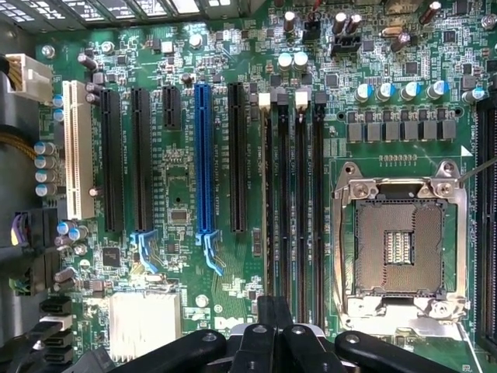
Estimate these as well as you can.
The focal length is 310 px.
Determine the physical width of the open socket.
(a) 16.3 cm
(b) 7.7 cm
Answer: (b)
